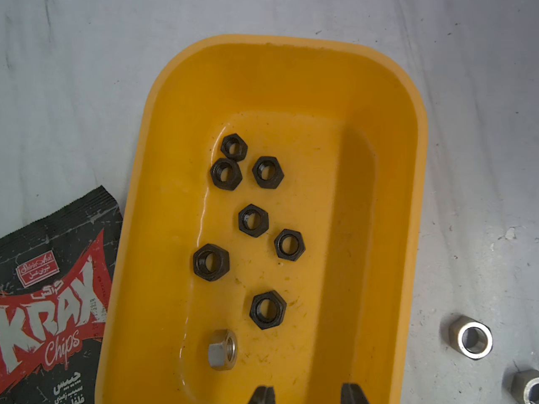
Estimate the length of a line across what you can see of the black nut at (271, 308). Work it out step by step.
Actual size ≈ 2.7 cm
Edge pixels: (249, 316), (287, 304)
Size in the image = √((287 - 249)² + (316 - 304)²) = 40 px
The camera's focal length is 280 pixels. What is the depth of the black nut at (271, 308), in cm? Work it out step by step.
Depth = focal length · actual size / size in the image = 280 · 2.7 / 40 = 18.9 cm
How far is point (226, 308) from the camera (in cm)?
20.9
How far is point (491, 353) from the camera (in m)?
0.198
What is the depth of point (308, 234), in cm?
20.8
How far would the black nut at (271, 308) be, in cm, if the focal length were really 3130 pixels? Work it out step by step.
Depth = focal length · actual size / size in the image = 3130 · 2.7 / 40 = 211.3 cm
